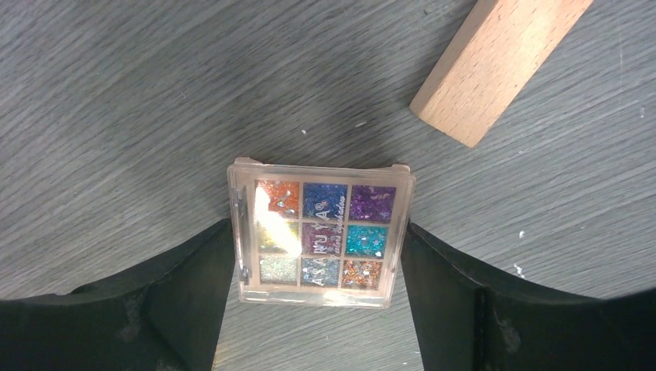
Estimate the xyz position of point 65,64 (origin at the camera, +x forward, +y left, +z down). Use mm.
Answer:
(117, 92, -44)

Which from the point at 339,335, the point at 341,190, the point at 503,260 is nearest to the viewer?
the point at 341,190

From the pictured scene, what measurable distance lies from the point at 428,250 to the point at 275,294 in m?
0.080

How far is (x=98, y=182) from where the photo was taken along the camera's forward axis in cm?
14.0

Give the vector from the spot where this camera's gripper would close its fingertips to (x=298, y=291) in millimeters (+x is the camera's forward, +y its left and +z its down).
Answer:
(6, 9, 29)

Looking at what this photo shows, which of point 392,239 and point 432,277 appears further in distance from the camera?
point 392,239

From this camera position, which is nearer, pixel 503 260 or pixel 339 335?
pixel 503 260

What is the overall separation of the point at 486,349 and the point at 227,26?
11.9 centimetres

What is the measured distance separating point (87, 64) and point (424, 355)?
0.157m

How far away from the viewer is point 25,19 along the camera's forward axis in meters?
0.111

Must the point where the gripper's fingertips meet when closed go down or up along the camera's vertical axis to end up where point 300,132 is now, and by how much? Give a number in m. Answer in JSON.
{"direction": "up", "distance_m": 0.040}

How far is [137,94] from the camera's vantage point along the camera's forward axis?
122 mm

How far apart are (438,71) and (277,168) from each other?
6.7cm

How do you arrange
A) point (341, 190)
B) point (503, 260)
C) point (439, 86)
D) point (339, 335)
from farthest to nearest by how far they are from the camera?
point (339, 335) > point (503, 260) > point (341, 190) > point (439, 86)

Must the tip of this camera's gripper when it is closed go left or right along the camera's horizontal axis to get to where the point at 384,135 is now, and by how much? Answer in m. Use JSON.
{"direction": "right", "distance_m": 0.026}

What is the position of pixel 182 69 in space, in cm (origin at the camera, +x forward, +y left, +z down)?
(11.8, 5.0, -4.3)

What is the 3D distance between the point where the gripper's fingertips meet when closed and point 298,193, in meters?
0.024

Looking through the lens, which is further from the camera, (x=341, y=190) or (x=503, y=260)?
(x=503, y=260)

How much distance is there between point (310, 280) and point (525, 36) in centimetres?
12.2

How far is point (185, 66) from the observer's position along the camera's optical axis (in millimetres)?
117

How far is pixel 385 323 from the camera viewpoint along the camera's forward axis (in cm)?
18.0

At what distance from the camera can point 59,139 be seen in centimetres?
13.1

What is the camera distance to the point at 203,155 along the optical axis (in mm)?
134

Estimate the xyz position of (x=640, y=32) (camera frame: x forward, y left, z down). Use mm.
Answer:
(110, -105, -52)

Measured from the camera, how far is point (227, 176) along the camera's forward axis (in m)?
0.138

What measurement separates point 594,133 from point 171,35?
0.524 feet

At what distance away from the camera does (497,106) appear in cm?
10.8
